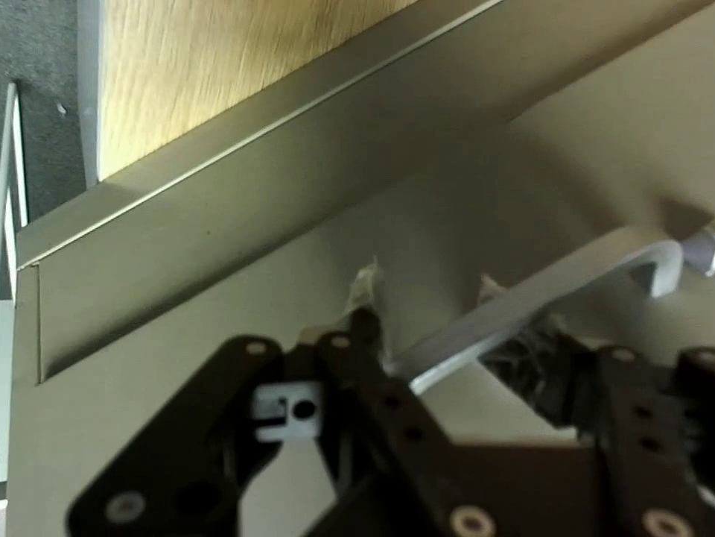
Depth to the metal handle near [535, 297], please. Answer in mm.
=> 151 millimeters
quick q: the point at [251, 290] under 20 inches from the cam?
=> Yes
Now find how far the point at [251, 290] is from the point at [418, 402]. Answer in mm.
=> 143 millimeters
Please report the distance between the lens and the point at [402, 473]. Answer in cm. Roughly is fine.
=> 8 centimeters
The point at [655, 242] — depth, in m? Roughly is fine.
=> 0.15 meters
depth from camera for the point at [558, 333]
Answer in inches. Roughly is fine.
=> 5 inches
